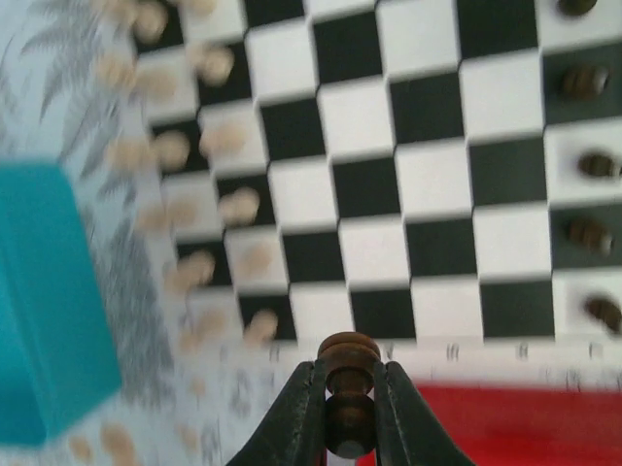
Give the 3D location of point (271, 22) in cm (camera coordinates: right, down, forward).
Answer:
(-2.1, -11.4, 22.9)

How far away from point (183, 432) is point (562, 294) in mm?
273

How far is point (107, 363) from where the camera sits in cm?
31.1

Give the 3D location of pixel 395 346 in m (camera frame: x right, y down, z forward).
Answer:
(0.050, 0.067, 0.247)

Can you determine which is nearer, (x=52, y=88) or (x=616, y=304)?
(x=616, y=304)

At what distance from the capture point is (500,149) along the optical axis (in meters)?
0.206

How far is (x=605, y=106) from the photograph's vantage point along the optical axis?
187mm

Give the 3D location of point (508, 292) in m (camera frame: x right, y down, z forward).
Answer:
(0.107, 0.032, 0.220)

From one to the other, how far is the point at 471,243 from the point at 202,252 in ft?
0.540

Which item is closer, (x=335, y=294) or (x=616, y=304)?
(x=616, y=304)

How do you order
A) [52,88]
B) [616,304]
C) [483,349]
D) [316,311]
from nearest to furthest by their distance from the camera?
[616,304] → [483,349] → [316,311] → [52,88]

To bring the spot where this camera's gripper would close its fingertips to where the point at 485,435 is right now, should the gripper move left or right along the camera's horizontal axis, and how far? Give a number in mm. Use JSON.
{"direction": "right", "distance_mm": 77}

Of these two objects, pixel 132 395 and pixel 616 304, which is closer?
pixel 616 304

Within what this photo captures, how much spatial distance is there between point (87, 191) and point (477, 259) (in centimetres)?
25.4

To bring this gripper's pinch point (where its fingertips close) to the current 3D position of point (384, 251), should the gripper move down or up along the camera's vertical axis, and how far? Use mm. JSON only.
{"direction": "up", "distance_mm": 23}

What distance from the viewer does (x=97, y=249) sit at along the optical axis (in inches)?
11.90

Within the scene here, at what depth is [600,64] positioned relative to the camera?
0.604 ft

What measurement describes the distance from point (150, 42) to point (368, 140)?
0.144m

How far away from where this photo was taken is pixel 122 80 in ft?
0.731

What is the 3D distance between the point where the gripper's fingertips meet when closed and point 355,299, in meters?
0.155

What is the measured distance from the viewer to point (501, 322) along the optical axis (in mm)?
224

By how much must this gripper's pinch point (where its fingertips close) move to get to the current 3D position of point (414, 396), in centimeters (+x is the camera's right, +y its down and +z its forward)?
(0.9, -0.6, -2.3)

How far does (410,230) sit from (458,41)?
0.099 meters

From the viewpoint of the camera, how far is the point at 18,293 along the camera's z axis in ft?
0.841

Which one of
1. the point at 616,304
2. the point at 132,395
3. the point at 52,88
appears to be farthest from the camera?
the point at 132,395

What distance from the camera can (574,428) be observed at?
0.638ft

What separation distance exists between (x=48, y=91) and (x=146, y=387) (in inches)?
8.46
